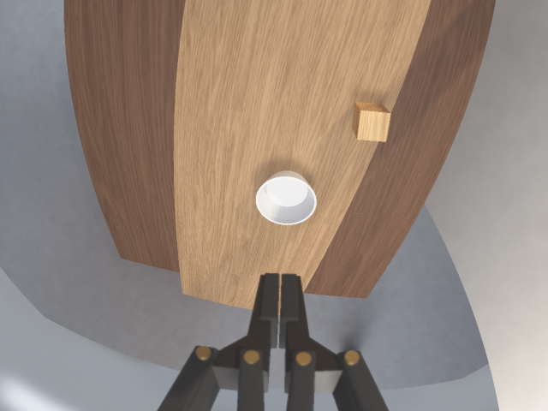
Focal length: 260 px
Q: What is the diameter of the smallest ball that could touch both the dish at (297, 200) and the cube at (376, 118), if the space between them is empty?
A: 0.078 metres
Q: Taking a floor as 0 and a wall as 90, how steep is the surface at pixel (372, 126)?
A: 0 degrees
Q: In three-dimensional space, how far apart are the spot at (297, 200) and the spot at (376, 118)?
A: 0.153 metres
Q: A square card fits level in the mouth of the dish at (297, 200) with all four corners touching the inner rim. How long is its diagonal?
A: 0.070 metres
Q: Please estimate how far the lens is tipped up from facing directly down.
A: 39 degrees
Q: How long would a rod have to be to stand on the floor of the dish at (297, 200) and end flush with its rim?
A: 0.026 metres
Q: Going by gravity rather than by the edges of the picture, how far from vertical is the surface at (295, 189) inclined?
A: 90 degrees
